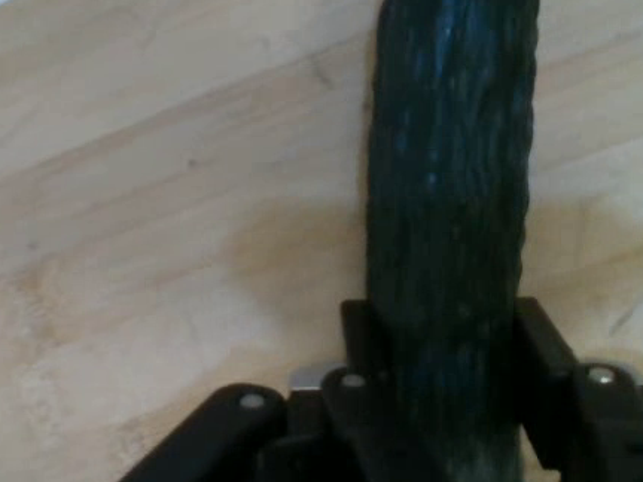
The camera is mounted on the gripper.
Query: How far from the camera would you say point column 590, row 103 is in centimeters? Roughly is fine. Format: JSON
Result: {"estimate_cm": 22}
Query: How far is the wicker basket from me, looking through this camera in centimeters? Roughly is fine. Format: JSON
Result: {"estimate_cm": null}
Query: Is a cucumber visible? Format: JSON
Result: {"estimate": true}
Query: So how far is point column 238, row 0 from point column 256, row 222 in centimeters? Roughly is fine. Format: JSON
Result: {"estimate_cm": 6}
